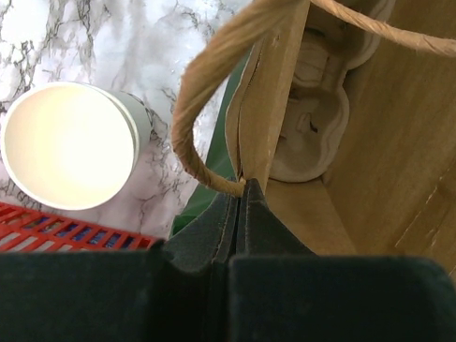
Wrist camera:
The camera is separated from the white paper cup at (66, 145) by two hundred fifty-eight millimetres.
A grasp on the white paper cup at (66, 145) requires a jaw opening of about ninety-one millimetres.
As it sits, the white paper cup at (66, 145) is one hundred twenty-five millimetres tall.
